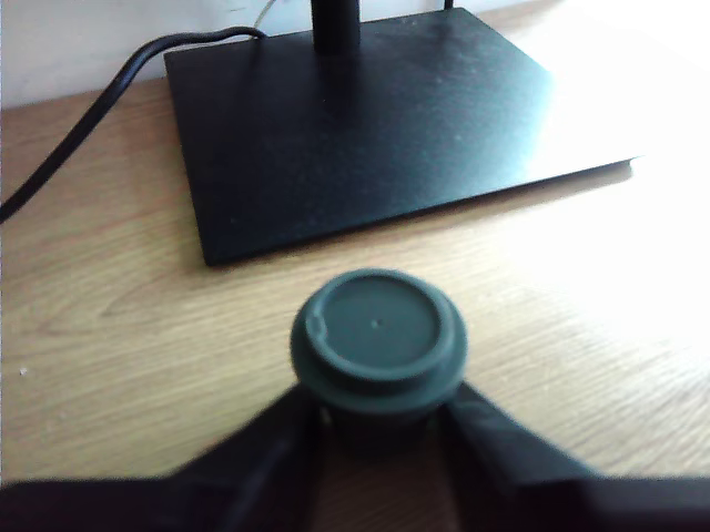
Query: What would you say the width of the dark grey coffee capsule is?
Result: Close to 32 mm.
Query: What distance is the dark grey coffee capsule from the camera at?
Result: The depth is 95 mm.
